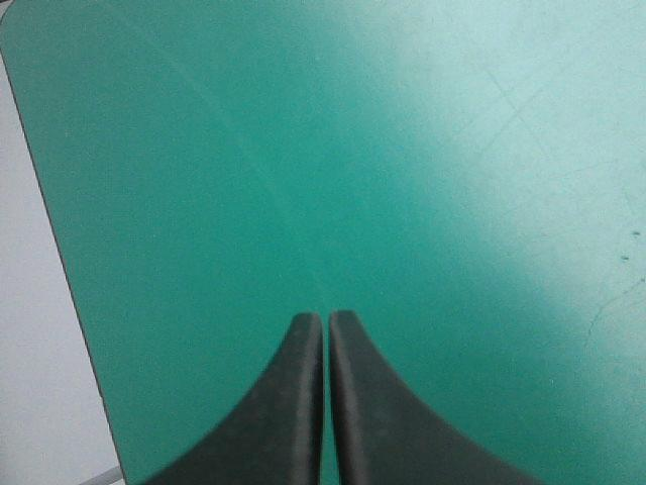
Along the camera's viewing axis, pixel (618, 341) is 25.2 cm out.
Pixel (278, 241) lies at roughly 33.8 cm from the camera.
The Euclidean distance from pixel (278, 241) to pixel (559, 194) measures 17.4 cm.
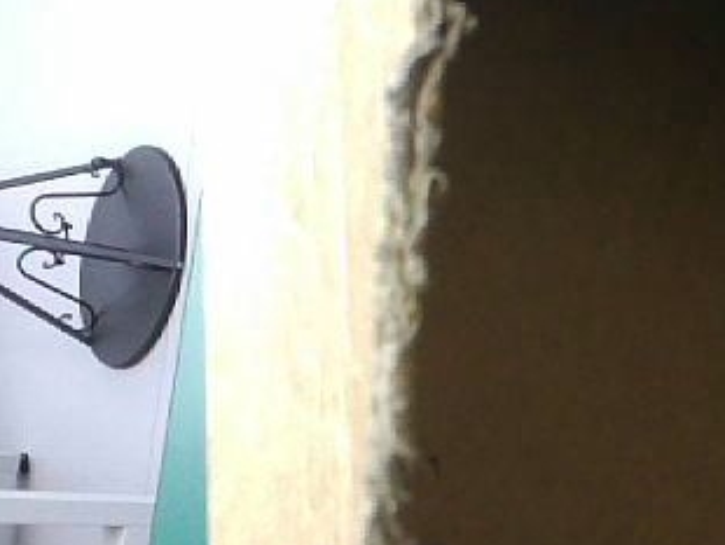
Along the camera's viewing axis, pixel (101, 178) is 274.4 cm out.
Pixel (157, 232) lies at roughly 251.0 cm from the camera.
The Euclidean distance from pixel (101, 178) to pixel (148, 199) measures 24.2 cm.
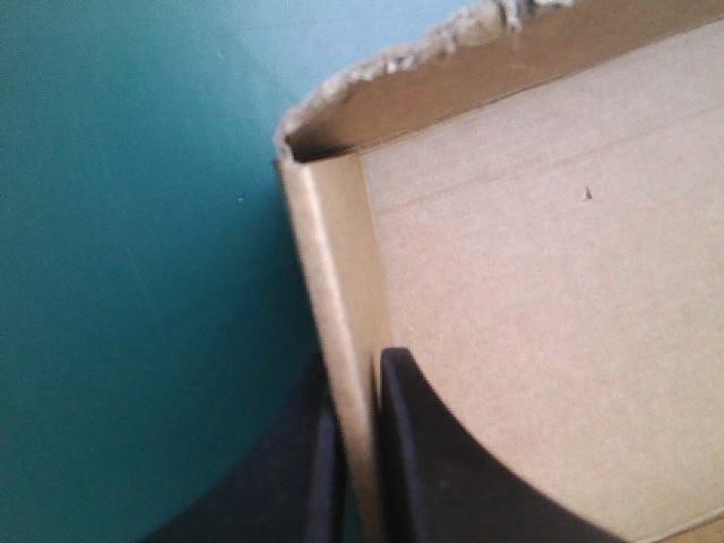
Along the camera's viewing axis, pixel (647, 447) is 18.0 cm out.
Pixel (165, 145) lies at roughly 16.8 cm from the camera.
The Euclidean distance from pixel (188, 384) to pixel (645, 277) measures 14.5 cm.
